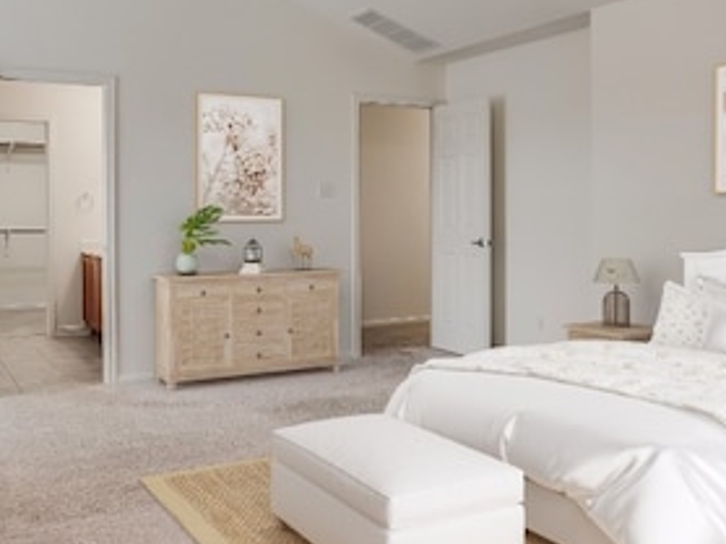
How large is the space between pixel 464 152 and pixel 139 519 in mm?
4522

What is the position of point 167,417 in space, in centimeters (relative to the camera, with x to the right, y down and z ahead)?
(-122, 90, 550)

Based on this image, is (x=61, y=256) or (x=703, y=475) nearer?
(x=703, y=475)

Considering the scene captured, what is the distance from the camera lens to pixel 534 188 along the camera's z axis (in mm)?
6849

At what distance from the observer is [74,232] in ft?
30.0

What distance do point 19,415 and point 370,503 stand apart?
3.55 metres

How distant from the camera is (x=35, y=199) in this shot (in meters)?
10.2

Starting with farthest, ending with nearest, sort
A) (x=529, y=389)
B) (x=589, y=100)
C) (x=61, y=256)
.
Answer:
(x=61, y=256), (x=589, y=100), (x=529, y=389)

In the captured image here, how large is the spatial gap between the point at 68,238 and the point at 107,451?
488 centimetres

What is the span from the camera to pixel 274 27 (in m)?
6.94

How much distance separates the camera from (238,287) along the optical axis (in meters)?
6.48

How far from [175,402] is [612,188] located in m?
3.29

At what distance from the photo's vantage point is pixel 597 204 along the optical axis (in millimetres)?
5834

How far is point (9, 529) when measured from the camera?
3.65 m

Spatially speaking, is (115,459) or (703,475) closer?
(703,475)

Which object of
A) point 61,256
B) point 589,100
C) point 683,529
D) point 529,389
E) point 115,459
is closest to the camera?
point 683,529

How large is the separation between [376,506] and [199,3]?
499 cm

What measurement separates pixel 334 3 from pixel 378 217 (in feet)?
9.33

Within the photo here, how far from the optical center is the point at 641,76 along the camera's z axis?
542 centimetres

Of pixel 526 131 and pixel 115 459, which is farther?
pixel 526 131

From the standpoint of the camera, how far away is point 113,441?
16.3ft

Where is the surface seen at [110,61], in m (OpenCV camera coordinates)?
(-1.88, -1.58, 6.37)

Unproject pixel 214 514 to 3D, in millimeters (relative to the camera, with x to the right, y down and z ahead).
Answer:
(-630, 1026, 3779)
